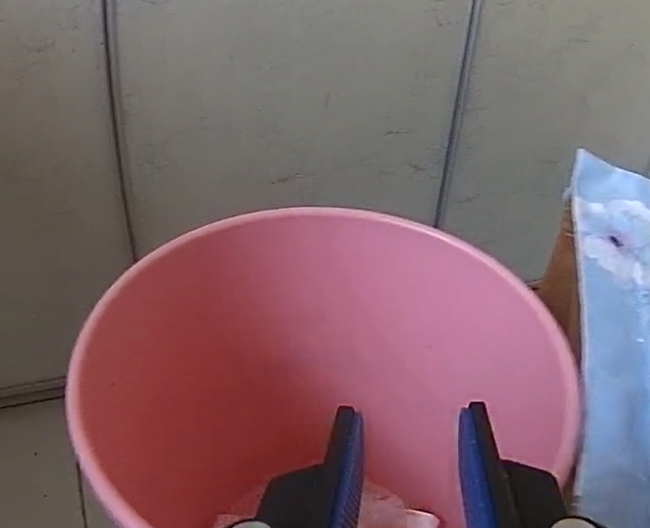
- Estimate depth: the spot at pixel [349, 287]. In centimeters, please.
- From where the picture was taken, the spot at pixel [349, 287] is about 35.2 cm away.
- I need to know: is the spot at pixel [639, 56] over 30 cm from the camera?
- yes
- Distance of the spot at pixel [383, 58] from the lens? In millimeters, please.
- Along the camera's viewing axis, the spot at pixel [383, 58] is 627 mm out.
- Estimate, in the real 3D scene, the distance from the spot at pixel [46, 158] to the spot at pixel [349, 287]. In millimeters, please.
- Measured point to point, the spot at pixel [46, 158] and the spot at pixel [349, 287] are 397 mm apart.
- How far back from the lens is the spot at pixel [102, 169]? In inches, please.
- Looking through the camera, the spot at pixel [102, 169] is about 23.8 in away.
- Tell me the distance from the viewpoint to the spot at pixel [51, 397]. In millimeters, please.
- The range from the camera to the spot at pixel [51, 397] is 778 mm.
